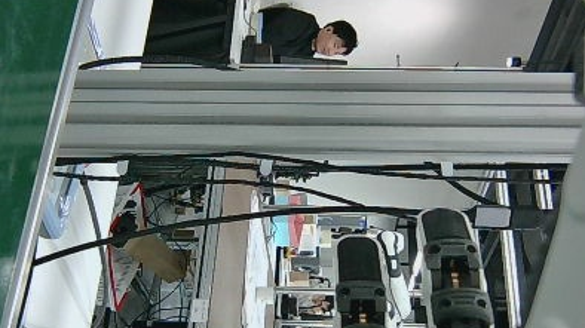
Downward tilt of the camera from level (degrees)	1
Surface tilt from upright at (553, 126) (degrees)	1
